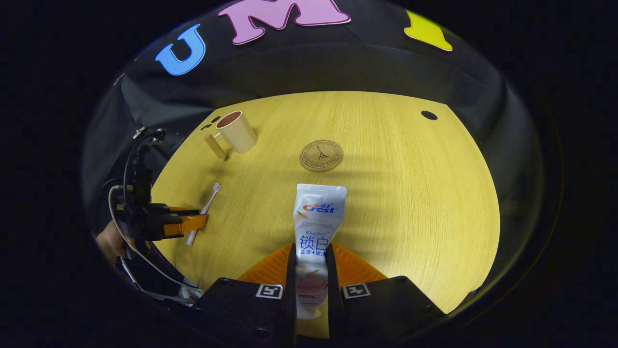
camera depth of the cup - 318mm
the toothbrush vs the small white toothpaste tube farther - the toothbrush
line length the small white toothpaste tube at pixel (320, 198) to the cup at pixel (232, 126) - 307mm
